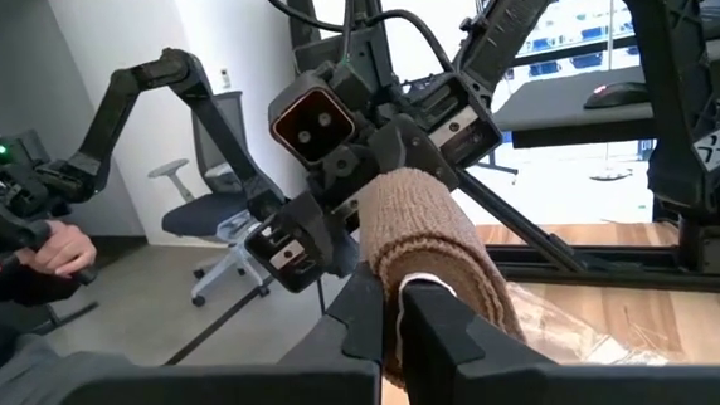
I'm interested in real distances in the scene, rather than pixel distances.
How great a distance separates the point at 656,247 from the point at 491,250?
0.201 m

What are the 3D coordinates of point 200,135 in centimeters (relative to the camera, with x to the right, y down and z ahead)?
(-93.3, -39.3, 236.6)

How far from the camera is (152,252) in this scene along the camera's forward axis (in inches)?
128.05

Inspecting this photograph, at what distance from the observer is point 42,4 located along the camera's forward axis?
2692 millimetres

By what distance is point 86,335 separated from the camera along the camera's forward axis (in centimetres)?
221.0

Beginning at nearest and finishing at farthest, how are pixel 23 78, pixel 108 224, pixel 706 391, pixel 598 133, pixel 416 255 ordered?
pixel 706 391 → pixel 416 255 → pixel 598 133 → pixel 23 78 → pixel 108 224

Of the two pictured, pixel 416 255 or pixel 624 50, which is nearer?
pixel 416 255

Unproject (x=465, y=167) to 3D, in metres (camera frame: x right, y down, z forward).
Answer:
(0.069, -0.022, 0.268)

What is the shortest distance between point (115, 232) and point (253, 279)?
79.58 inches

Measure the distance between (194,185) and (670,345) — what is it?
2630mm

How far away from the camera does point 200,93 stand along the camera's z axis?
64.1cm

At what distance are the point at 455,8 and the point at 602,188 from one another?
1482mm

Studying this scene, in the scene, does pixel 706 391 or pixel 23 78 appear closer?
pixel 706 391

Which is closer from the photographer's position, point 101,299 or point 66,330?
point 66,330

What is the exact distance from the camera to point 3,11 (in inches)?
107.53

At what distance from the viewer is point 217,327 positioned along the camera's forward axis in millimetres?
2001

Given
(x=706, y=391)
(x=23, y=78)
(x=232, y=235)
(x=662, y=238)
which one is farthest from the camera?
(x=23, y=78)

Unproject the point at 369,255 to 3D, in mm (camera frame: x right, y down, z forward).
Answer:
(2, 14, 102)

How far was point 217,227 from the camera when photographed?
2.098 m

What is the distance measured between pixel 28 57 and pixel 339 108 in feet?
11.784

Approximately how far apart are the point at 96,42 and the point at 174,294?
70.22 inches

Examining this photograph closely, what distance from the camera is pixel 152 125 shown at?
2.745 meters

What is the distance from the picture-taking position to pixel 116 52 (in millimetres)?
2656
